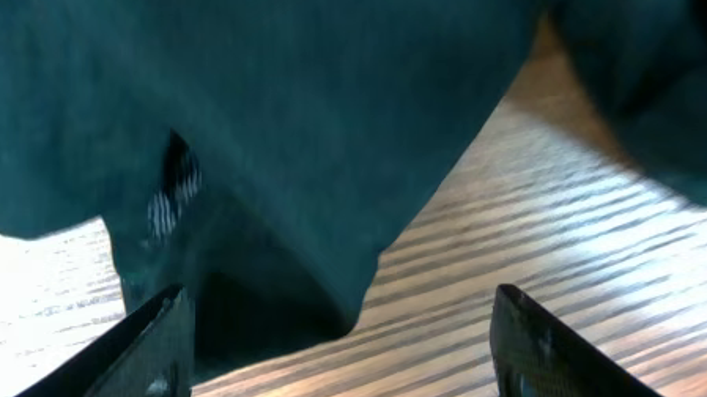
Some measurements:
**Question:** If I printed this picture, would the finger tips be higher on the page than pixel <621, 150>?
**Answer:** no

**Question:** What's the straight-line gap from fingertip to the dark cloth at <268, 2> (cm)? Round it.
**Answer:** 9 cm

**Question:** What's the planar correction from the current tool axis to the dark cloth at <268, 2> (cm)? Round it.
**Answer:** left: 2 cm; up: 4 cm

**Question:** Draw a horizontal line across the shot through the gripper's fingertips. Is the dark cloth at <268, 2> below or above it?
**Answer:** above

